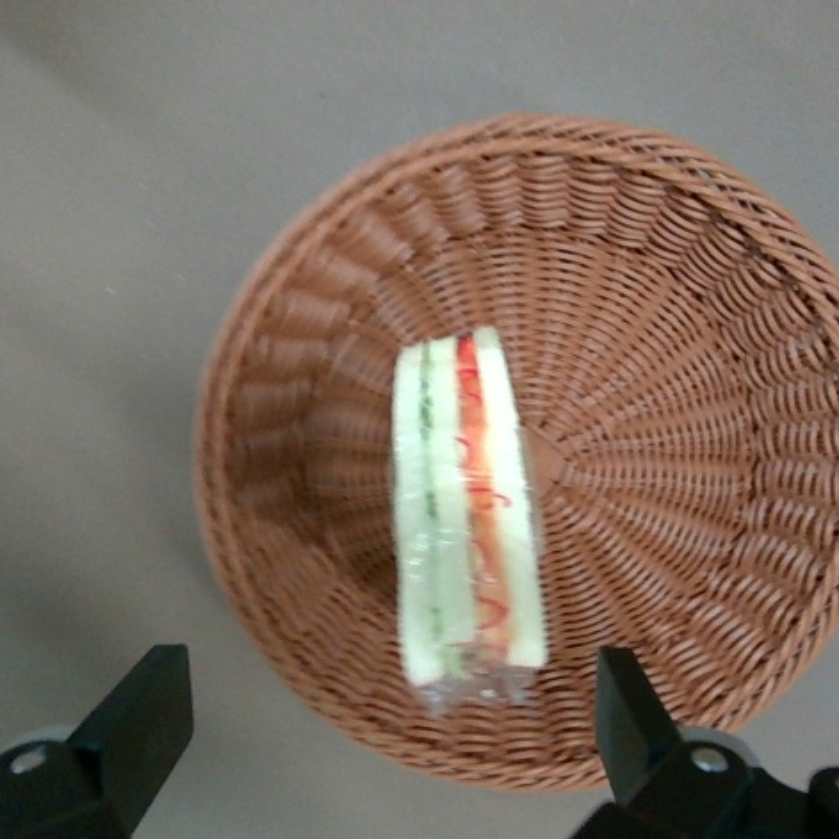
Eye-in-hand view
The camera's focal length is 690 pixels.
Prompt: how long is the sandwich actually, not in the image
Round it. Don't use digits.
Response: Fifteen centimetres.

Prompt: To pick up the sandwich, how wide is it across? Round it. Don't use digits.
Response: Five centimetres.

Prompt: Which lies at the greater depth: the sandwich or the reddish-brown wicker basket?
Response: The reddish-brown wicker basket.

